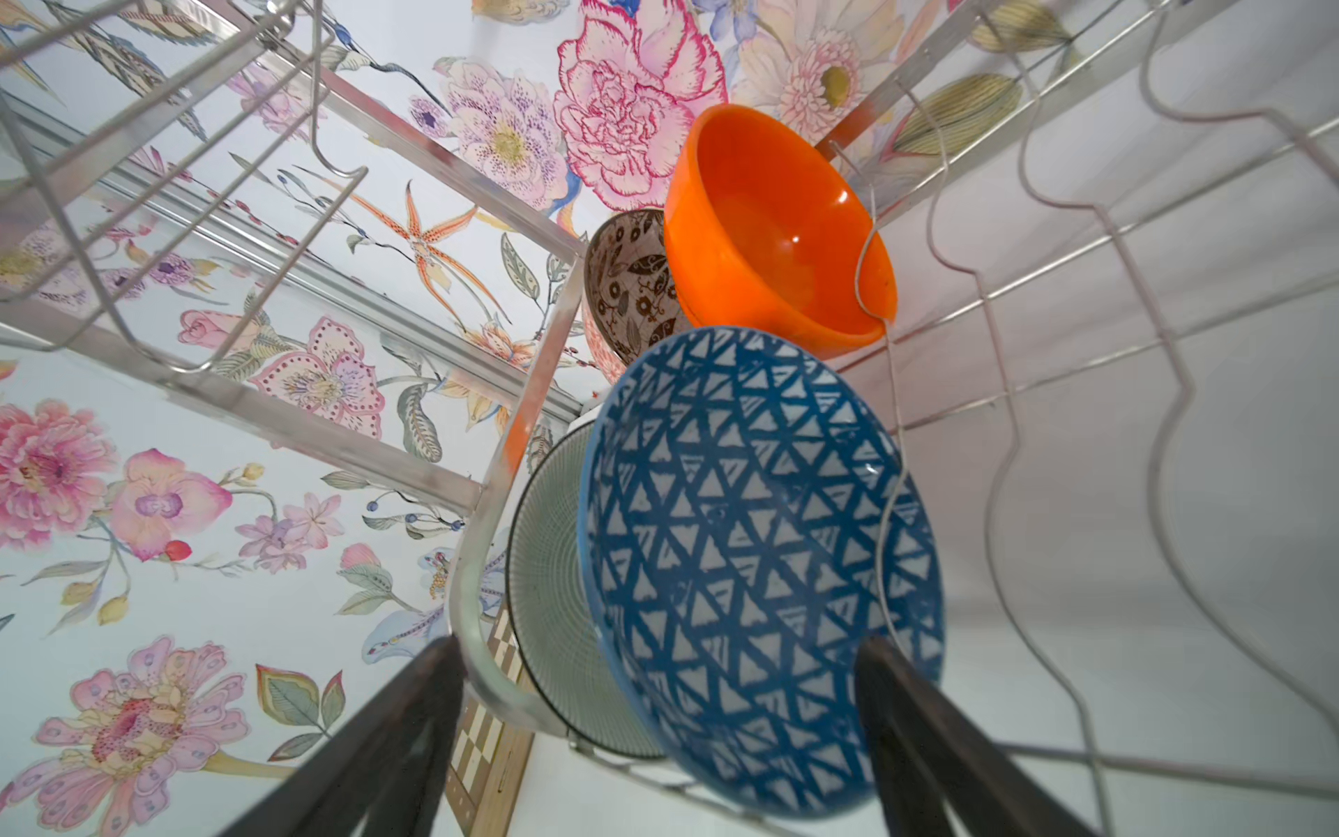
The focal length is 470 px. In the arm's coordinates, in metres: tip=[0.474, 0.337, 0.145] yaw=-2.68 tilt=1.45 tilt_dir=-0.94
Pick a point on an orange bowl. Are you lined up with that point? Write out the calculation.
Orange bowl: at (768, 232)
Where the gripper would land if it went straight down: (657, 668)
Offset right in the picture: about 0.043 m
Offset up in the picture: about 0.191 m
Picture right, in the arm's axes = (cos(yaw), sin(yaw)) = (cos(-2.68), sin(-2.68)) = (-0.895, -0.445)
Picture up, in the arm's axes = (-sin(yaw), cos(yaw)) = (0.445, -0.895)
Move = offset right * picture right + offset up * picture up = 0.043 * (-0.895, -0.445) + 0.191 * (0.445, -0.895) = (0.047, -0.190) m
New position = tip + move = (0.474, 0.337) + (0.047, -0.190) = (0.521, 0.147) m
Length of the move = sqrt(0.047^2 + (-0.190)^2) = 0.196 m
Lined up (within 0.02 m)? 0.196 >= 0.02, so no
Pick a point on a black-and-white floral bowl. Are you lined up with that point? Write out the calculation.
Black-and-white floral bowl: at (626, 283)
Where the gripper would land if it went straight down: (657, 668)
Offset right in the picture: about -0.031 m
Offset up in the picture: about 0.216 m
Picture right, in the arm's axes = (cos(yaw), sin(yaw)) = (cos(-2.68), sin(-2.68)) = (-0.895, -0.445)
Picture up, in the arm's axes = (-sin(yaw), cos(yaw)) = (0.445, -0.895)
Move = offset right * picture right + offset up * picture up = -0.031 * (-0.895, -0.445) + 0.216 * (0.445, -0.895) = (0.124, -0.180) m
New position = tip + move = (0.474, 0.337) + (0.124, -0.180) = (0.598, 0.157) m
Length of the move = sqrt(0.124^2 + (-0.180)^2) = 0.219 m
Lined up (within 0.02 m)? 0.219 >= 0.02, so no
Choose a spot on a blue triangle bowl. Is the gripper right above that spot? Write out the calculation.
Blue triangle bowl: at (747, 566)
Where the gripper would land if it went straight down: (657, 668)
Offset right in the picture: about -0.020 m, ignoring height (the point only appears right of the landing spot because of the viewpoint)
Offset up in the picture: about 0.054 m
Picture right, in the arm's axes = (cos(yaw), sin(yaw)) = (cos(-2.68), sin(-2.68)) = (-0.895, -0.445)
Picture up, in the arm's axes = (-sin(yaw), cos(yaw)) = (0.445, -0.895)
Move = offset right * picture right + offset up * picture up = -0.020 * (-0.895, -0.445) + 0.054 * (0.445, -0.895) = (0.042, -0.039) m
New position = tip + move = (0.474, 0.337) + (0.042, -0.039) = (0.516, 0.298) m
Length of the move = sqrt(0.042^2 + (-0.039)^2) = 0.057 m
Lined up (within 0.02 m)? 0.057 >= 0.02, so no
